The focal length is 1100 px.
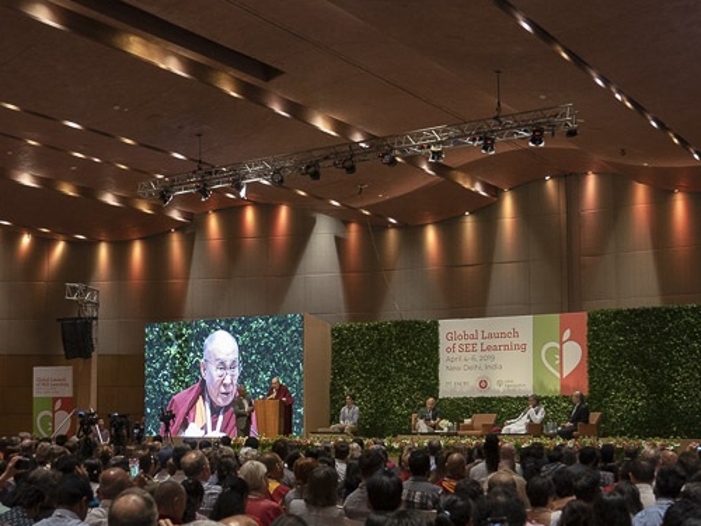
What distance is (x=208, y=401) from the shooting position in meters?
21.8

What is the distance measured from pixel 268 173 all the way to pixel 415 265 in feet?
18.4

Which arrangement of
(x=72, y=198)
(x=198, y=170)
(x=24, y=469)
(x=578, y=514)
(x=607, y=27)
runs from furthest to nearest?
(x=72, y=198) > (x=198, y=170) > (x=607, y=27) > (x=24, y=469) > (x=578, y=514)

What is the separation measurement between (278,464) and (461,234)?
45.1 ft

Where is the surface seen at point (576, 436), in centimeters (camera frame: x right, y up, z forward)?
(341, -264, 1674)

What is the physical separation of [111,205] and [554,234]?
8.59m

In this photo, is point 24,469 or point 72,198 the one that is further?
point 72,198

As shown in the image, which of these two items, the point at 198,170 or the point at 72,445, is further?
the point at 198,170

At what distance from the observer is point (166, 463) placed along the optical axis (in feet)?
32.4

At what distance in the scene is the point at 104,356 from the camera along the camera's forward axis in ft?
80.4

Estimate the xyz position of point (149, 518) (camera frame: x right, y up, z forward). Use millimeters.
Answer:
(-793, -1005, 4220)

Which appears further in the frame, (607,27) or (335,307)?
(335,307)

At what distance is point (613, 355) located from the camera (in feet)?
61.3

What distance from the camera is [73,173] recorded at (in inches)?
768

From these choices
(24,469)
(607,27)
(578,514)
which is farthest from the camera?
(607,27)

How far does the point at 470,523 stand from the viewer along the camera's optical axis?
5.62 meters

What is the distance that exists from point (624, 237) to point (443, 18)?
921 cm

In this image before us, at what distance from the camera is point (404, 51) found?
14.0 metres

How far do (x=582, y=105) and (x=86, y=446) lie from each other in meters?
8.07

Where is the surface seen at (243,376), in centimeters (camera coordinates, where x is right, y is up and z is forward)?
(-213, -225, 2154)

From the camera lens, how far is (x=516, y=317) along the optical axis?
19.2 metres

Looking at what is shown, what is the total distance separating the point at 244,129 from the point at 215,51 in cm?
271

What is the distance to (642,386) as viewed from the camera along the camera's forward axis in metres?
18.5
